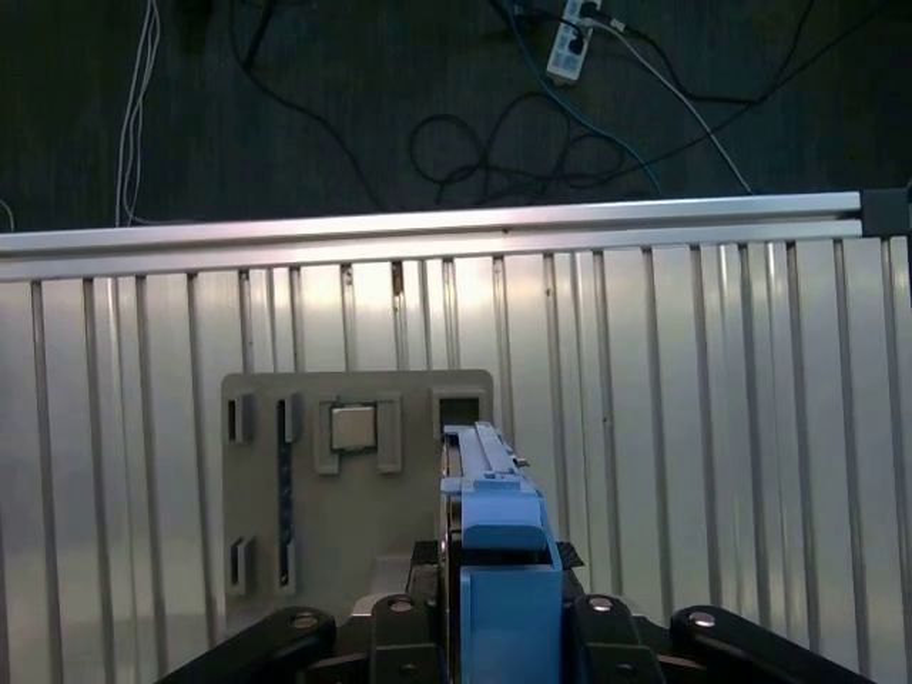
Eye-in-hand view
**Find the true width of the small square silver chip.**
3.3 cm

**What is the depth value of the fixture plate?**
43.1 cm

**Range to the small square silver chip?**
42.2 cm

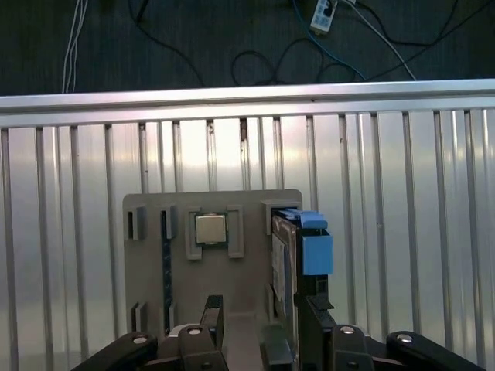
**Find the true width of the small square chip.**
3.3 cm

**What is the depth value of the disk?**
24.8 cm

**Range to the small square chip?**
34.1 cm

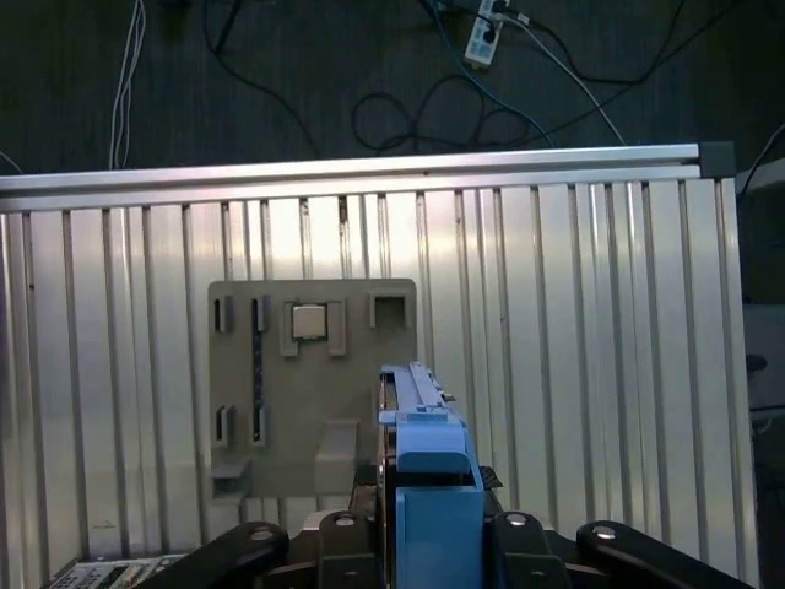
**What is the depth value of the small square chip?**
47.5 cm

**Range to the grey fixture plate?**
48.8 cm

